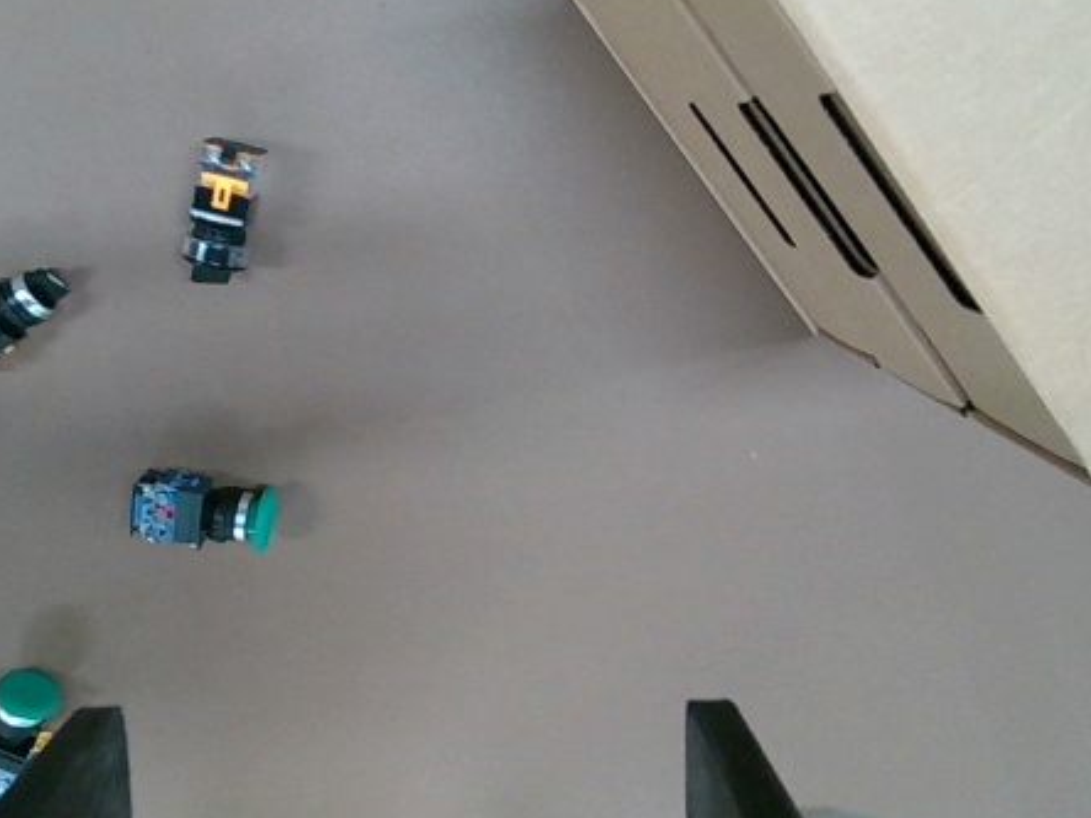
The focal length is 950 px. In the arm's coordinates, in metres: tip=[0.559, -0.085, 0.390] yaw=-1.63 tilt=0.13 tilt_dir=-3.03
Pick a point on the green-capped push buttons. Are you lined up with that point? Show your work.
Green-capped push buttons: at (207, 514)
Going straight down, the gripper lands at: (429, 312)
Error right in the picture ≈ -0.130 m
Error up in the picture ≈ -0.111 m
Picture right, in the arm's axes = (cos(yaw), sin(yaw)) = (cos(-1.63), sin(-1.63)) = (-0.059, -0.998)
Picture up, in the arm's axes = (-sin(yaw), cos(yaw)) = (0.998, -0.059)
Move = error right · picture right + error up · picture up = -0.130 · (-0.059, -0.998) + (-0.111) · (0.998, -0.059) = (-0.103, 0.136) m
Goal = tip + move = (0.559, -0.085) + (-0.103, 0.136) = (0.456, 0.051) m
Distance to move = √((-0.103)² + 0.136²) = 0.171 m
Lined up (within 0.02 m)? 0.171 ≥ 0.02, so no
